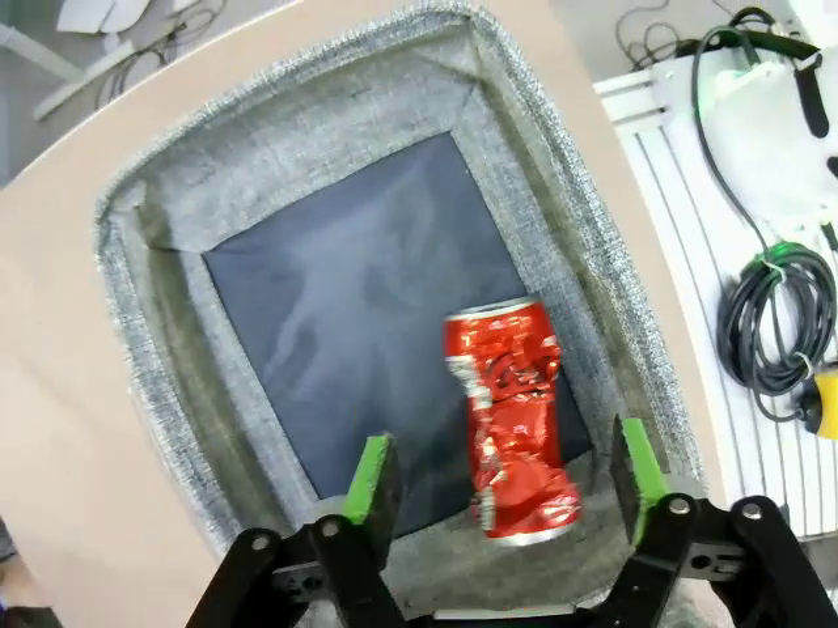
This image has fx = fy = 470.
Input: Looking at the red can at pixel (511, 419), how wide is it?
Output: Approximately 4.4cm
